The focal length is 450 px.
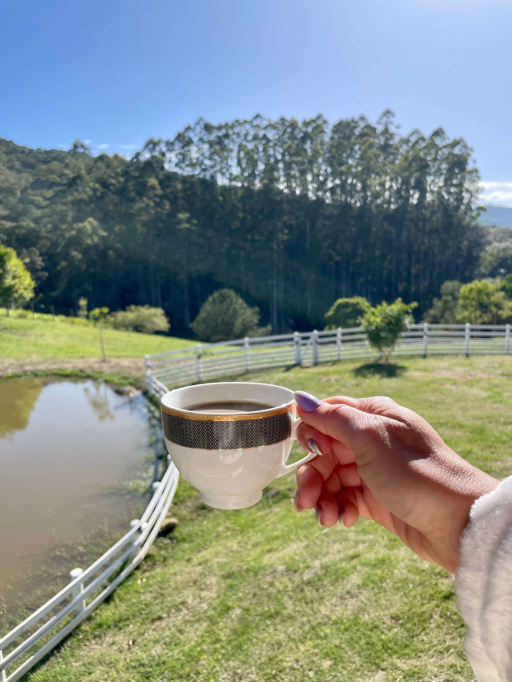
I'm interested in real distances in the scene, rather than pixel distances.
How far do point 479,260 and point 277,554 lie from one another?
29.0m

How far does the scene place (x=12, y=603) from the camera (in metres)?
2.58

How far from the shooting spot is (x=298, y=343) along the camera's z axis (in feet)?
27.2

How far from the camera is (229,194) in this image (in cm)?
2789

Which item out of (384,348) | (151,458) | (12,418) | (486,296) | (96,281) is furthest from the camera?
(96,281)

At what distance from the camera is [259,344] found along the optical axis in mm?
17047

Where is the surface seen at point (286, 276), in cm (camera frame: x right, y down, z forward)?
(187, -403, 2811)

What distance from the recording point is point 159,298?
1093 inches

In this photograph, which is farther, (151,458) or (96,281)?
(96,281)

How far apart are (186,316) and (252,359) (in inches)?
746

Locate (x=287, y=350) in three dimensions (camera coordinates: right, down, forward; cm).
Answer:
(59, 18, 836)

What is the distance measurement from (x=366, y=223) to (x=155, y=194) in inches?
516

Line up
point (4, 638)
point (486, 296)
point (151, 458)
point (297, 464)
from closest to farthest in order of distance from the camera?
point (297, 464), point (4, 638), point (151, 458), point (486, 296)

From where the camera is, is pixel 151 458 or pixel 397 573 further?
pixel 151 458

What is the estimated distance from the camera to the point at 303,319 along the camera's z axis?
26.9 m

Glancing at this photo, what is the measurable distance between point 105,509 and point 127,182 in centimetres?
2714

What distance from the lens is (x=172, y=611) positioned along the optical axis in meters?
2.24

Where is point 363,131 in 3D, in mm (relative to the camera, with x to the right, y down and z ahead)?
(6704, -13023, 28094)

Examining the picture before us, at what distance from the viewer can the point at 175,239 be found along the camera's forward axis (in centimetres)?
2738

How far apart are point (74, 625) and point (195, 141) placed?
2964 centimetres

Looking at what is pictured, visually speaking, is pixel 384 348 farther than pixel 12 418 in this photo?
Yes

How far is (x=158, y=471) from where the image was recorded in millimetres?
4367

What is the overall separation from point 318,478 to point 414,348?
878cm
